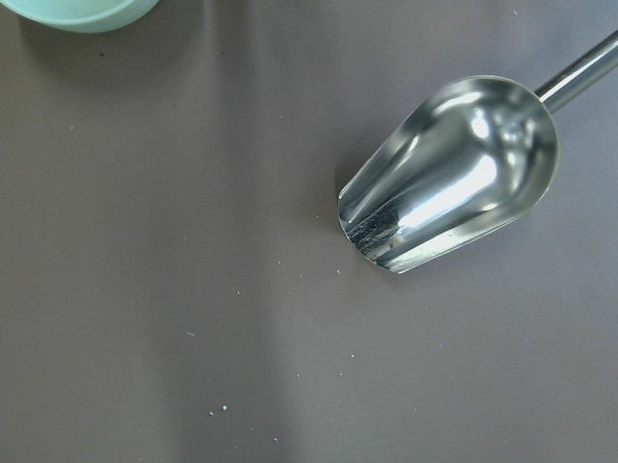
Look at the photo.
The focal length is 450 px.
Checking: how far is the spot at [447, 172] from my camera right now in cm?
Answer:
29.7 centimeters
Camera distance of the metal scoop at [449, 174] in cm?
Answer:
29.7 centimeters
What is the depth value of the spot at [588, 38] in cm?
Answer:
31.8 centimeters
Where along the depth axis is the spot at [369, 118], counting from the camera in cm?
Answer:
32.2 centimeters
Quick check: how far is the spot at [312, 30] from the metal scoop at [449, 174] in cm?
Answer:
14.2 centimeters
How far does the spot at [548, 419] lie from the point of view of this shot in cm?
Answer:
32.5 centimeters
